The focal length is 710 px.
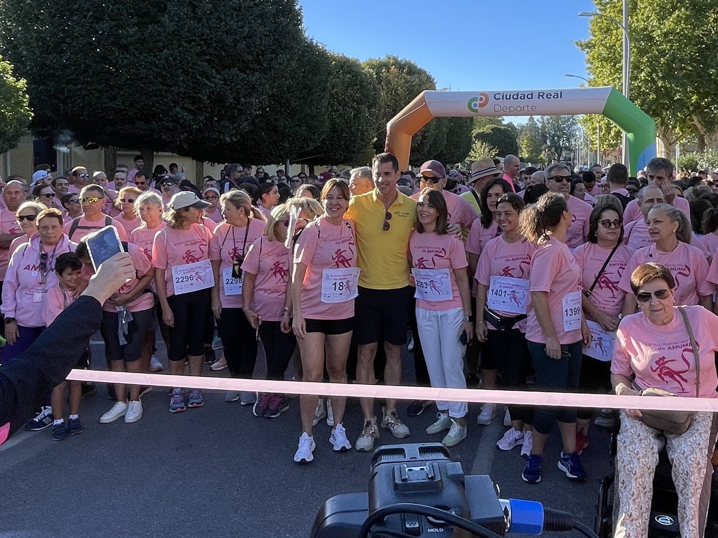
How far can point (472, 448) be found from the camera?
499 centimetres

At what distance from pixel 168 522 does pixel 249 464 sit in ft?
2.82

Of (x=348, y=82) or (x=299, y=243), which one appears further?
(x=348, y=82)

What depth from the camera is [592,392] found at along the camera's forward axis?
16.2 ft

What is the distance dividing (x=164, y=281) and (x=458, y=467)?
199 inches

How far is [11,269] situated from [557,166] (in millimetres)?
5200

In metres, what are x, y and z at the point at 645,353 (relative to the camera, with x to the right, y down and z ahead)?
(1.40, 0.41, 3.29)

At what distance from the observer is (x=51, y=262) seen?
5.95m

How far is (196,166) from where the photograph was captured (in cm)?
3741

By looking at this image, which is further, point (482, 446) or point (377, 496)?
point (482, 446)

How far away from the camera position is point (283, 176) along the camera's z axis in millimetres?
20429

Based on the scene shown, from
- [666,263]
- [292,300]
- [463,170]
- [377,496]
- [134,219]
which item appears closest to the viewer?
[377,496]

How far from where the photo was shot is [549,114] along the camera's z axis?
1564cm

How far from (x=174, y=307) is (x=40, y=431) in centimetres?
135

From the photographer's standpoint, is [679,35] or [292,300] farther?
[679,35]

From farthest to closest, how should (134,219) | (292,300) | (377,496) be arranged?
(134,219) → (292,300) → (377,496)

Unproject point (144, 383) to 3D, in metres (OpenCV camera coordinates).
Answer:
(-0.87, 0.48, 3.10)

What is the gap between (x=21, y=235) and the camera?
714cm

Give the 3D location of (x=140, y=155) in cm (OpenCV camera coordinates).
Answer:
(-703, -371, 2465)

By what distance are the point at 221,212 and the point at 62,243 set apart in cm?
202

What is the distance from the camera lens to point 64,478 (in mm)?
4872

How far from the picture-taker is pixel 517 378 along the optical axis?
16.2 ft

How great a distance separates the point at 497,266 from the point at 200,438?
2.57 meters
